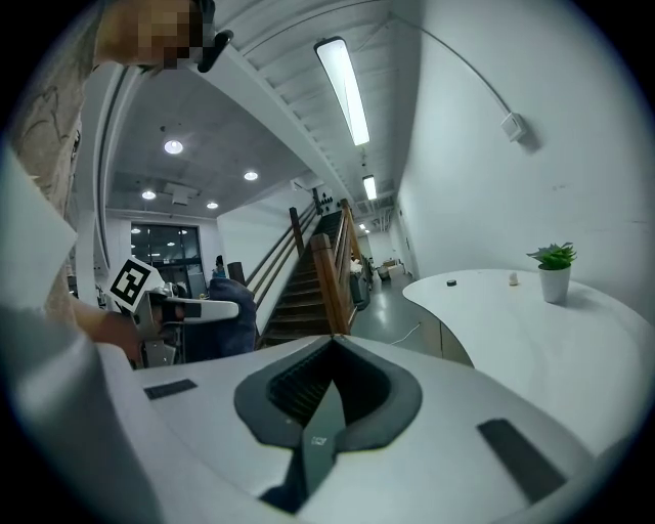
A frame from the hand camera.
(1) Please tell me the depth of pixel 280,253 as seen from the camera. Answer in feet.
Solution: About 10.0 feet
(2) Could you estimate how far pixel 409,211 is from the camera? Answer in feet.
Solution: About 8.8 feet
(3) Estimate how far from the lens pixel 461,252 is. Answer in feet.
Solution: About 3.7 feet
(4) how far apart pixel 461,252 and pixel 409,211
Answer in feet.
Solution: About 5.9 feet
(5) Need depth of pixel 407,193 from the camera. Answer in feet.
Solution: About 8.0 feet
